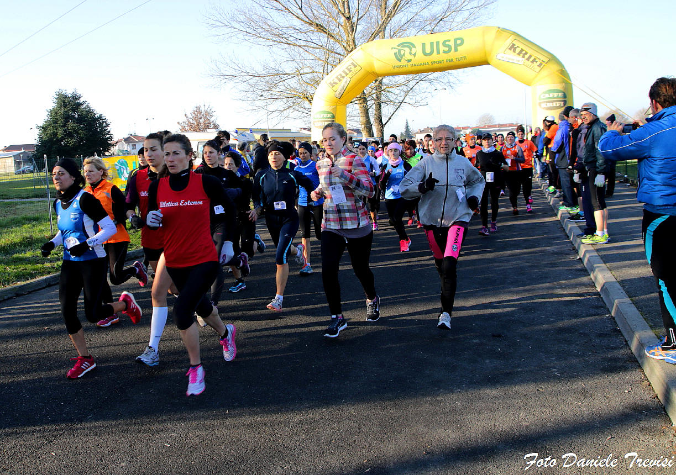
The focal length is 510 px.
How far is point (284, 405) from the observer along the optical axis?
3.76 metres

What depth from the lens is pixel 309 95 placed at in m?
29.2

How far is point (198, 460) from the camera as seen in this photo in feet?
10.2

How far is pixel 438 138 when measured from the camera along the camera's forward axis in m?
5.39

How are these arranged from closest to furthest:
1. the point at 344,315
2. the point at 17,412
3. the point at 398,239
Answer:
the point at 17,412
the point at 344,315
the point at 398,239

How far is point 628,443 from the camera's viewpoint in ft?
9.87

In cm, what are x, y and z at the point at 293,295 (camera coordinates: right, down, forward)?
(-59, 76, 678)

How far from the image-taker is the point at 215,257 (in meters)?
4.13

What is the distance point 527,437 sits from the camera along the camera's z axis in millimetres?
3143

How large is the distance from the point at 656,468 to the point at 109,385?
3906mm

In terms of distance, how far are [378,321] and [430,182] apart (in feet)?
5.23

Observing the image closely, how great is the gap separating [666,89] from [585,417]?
231 cm

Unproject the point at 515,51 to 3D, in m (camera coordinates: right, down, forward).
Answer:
(5.77, -6.03, 16.69)

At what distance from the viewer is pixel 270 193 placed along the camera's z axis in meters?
6.56

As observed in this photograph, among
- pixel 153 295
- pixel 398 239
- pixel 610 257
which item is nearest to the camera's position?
pixel 153 295

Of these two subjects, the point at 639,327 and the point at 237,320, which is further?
the point at 237,320

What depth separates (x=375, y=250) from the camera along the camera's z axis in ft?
31.5

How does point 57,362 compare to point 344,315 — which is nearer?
point 57,362

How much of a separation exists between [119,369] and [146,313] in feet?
5.66

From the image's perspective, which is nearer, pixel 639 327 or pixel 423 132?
pixel 639 327

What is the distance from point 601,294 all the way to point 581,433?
126 inches

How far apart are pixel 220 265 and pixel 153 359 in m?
1.18

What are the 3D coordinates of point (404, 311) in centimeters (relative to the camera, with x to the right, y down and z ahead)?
(76, 84, 586)
